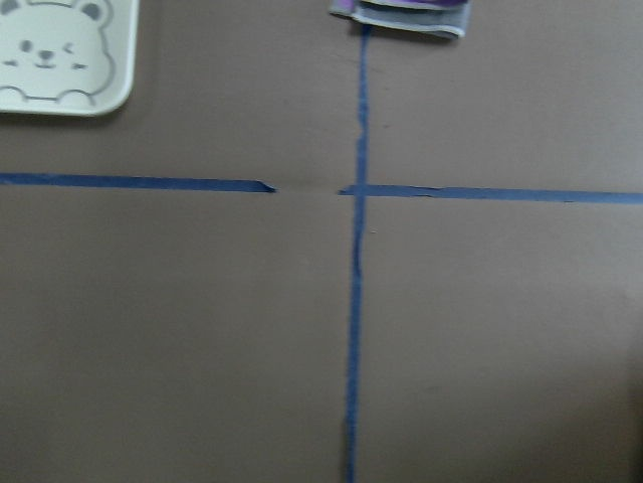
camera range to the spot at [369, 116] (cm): 41.1
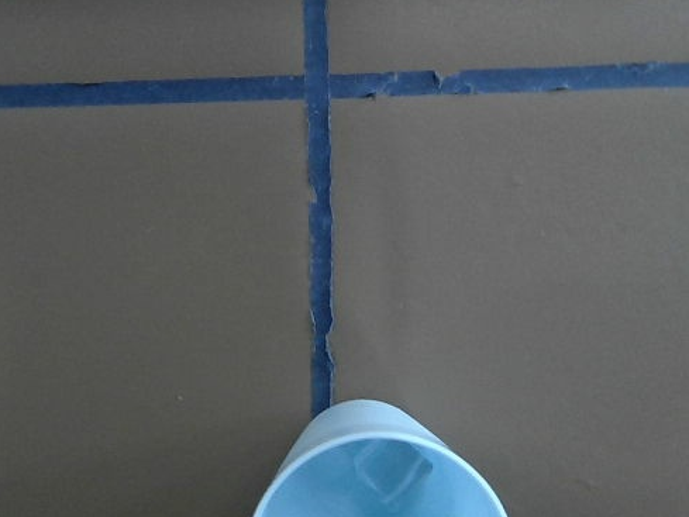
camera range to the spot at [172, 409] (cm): 26.6
